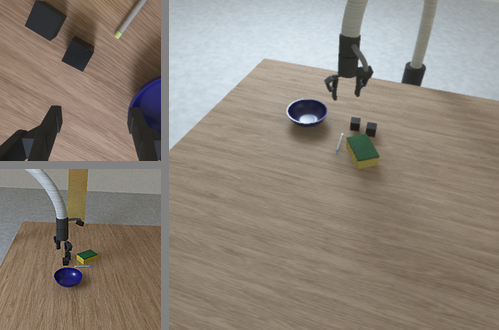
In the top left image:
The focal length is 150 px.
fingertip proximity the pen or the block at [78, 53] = the block
